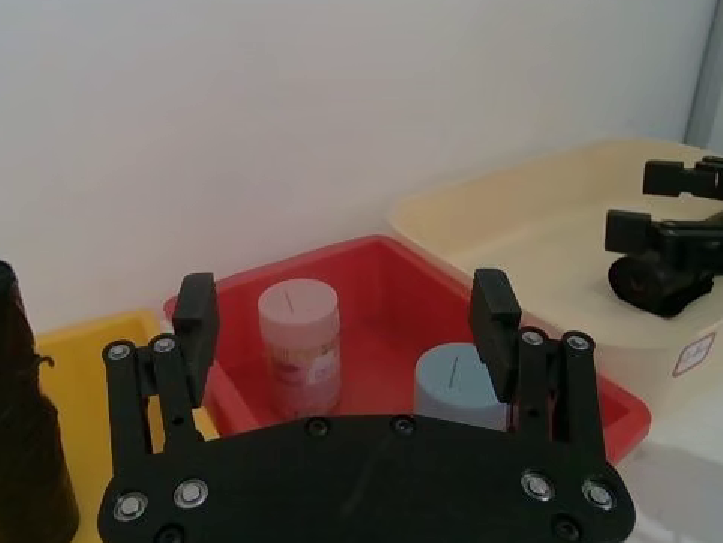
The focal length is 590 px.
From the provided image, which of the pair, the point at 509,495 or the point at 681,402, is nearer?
the point at 509,495

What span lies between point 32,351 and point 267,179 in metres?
0.266

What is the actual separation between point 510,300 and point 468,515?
0.075 meters

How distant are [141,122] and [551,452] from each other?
15.03 inches

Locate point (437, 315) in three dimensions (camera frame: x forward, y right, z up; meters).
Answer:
(0.413, 0.052, -0.030)

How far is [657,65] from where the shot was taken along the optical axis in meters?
0.710

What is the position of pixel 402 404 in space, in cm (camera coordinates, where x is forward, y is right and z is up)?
(39.9, 2.7, -8.7)

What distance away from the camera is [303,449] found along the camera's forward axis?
118mm

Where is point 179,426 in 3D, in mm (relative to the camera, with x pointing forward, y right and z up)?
(138, -42, -36)

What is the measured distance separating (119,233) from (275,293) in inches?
6.11

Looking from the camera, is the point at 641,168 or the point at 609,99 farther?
the point at 609,99

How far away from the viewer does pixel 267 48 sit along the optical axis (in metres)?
0.441

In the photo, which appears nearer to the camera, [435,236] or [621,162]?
[435,236]

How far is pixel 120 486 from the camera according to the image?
0.111 meters

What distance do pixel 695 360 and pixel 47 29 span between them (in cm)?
44.9

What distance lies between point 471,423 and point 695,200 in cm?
44.3

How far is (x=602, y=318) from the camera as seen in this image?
49.9 centimetres

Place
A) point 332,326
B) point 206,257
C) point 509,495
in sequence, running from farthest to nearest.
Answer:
point 206,257 → point 332,326 → point 509,495

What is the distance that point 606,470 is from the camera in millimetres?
116

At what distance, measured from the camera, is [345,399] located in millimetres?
399

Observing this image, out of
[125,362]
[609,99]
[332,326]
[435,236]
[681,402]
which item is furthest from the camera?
[609,99]

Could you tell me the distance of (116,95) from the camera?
0.396 m

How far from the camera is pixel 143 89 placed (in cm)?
40.4
